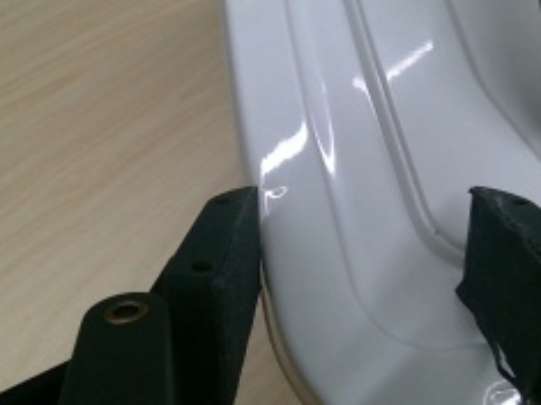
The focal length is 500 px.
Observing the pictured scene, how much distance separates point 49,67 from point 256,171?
0.233 m

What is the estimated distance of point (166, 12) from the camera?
0.322 meters

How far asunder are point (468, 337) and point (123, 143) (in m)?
0.226

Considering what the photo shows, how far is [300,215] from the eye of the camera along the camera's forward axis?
116 millimetres

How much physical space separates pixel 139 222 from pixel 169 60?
0.344 feet

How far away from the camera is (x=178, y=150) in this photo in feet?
0.905

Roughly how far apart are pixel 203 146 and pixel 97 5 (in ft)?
0.424

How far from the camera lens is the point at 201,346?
0.076 m

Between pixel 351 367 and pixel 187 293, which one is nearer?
pixel 187 293

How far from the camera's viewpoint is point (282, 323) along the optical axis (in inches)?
3.96

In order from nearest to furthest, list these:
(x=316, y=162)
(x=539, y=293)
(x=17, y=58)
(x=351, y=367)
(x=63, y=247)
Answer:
(x=539, y=293)
(x=351, y=367)
(x=316, y=162)
(x=63, y=247)
(x=17, y=58)

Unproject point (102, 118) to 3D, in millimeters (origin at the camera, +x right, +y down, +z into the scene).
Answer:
(-93, -47, 288)

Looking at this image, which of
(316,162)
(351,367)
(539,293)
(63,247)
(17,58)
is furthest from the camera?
(17,58)

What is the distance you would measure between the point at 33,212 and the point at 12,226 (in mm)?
11

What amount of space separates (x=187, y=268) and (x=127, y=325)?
1.3 centimetres

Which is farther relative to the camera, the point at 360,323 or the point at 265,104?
the point at 265,104

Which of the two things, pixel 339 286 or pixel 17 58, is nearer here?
pixel 339 286

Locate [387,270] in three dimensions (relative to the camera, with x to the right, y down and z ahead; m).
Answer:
(0.028, 0.016, 0.115)

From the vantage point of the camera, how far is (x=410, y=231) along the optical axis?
5.20 inches

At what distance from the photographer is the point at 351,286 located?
0.105 metres

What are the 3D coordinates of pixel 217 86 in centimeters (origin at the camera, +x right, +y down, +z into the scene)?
(-3.0, -6.8, 29.4)

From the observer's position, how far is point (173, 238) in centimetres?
25.4

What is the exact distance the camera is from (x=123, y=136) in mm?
282
